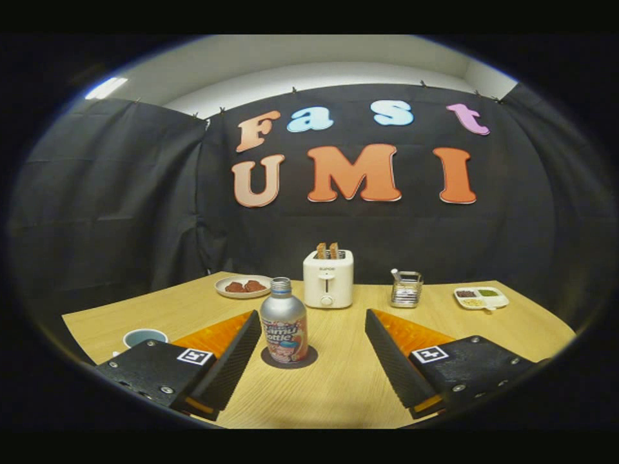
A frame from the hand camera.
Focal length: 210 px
Given the white toaster at [328, 279] and the dark round coaster at [304, 363], return the one closer to the camera.
Options: the white toaster | the dark round coaster
Answer: the dark round coaster
Where along the depth axis is the small metal holder at [406, 288], counting from the camera?
Options: 0.92 metres | 0.48 metres
Answer: 0.48 metres
Guess how far the wooden table at [340, 380] is from the lens.
Options: 0.16 metres | 0.23 metres | 0.11 metres | 0.34 metres
Answer: 0.23 metres
Can you tell how far the silver bottle at [284, 320] is from the camera?
Options: 0.17 metres | 0.25 metres
Answer: 0.25 metres
Depth estimate for the divided white dish at [481, 298], please.
Options: 0.42 metres | 0.78 metres
Answer: 0.42 metres
Figure out whether the surface at [336, 232] or the surface at [259, 247] is nearer the camera.
Options: the surface at [336, 232] | the surface at [259, 247]
Answer: the surface at [336, 232]
is the surface at [235, 233] nearer to camera compared to the surface at [302, 348]
Options: No | Yes
Answer: No
Distance from camera: which is greater, the surface at [302, 352] or the surface at [353, 202]?
Options: the surface at [302, 352] | the surface at [353, 202]
Answer: the surface at [353, 202]
